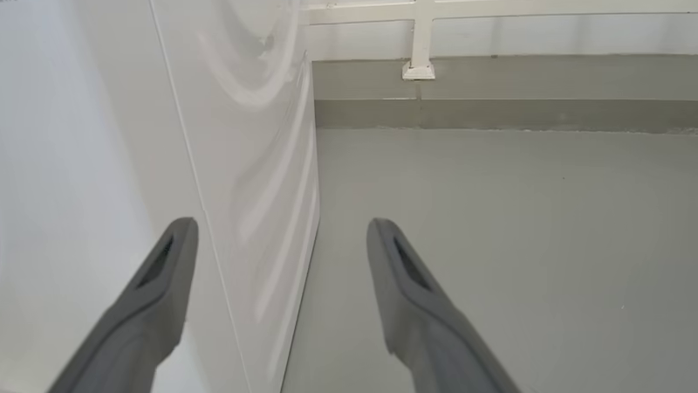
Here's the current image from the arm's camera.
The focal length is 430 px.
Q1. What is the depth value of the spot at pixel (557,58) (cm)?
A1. Estimated at 119.6 cm.

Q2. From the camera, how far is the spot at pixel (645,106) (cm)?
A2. Close to 99.8 cm.

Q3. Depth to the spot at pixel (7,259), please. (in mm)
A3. 213 mm.

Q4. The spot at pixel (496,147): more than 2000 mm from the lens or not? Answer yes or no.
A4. no

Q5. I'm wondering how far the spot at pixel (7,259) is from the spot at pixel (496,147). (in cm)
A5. My estimate is 94.2 cm.

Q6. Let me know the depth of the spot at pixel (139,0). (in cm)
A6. Maybe 16.7 cm.

